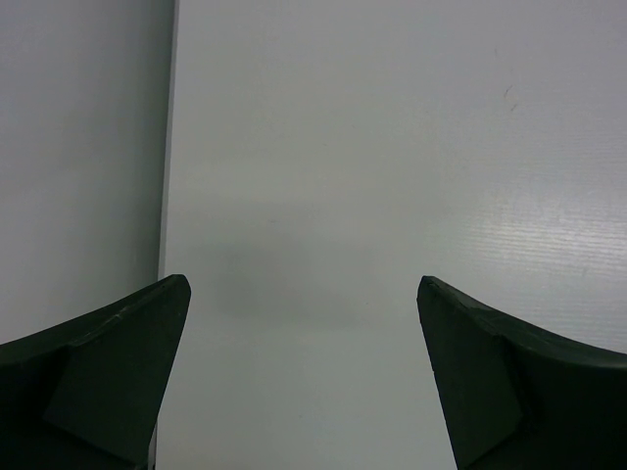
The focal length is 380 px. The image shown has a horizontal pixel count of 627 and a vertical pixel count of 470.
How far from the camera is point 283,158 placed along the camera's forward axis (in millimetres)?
403

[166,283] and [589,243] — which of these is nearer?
[166,283]

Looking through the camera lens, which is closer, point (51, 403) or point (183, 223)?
point (51, 403)

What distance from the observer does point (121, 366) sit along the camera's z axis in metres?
0.10

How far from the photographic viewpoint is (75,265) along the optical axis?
42.9 centimetres

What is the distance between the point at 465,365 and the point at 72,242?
1.469 feet

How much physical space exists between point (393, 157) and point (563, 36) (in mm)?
180

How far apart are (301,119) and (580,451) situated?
14.84 inches

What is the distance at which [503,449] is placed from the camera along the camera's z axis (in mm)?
84

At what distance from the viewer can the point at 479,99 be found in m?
0.35

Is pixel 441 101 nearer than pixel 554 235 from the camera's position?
No

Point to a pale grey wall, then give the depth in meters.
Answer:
(78, 137), 0.418 meters

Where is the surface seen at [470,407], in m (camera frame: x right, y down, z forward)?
(0.041, 0.044, 0.100)

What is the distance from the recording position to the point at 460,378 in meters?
0.11

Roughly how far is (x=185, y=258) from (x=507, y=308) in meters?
0.34

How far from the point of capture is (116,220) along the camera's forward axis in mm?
471

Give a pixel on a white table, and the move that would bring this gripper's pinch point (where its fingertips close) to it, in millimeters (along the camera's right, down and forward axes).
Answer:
(411, 147), offset (98, -106, 220)

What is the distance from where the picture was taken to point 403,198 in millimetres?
372

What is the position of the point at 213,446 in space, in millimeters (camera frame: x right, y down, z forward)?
(-116, 231, 426)
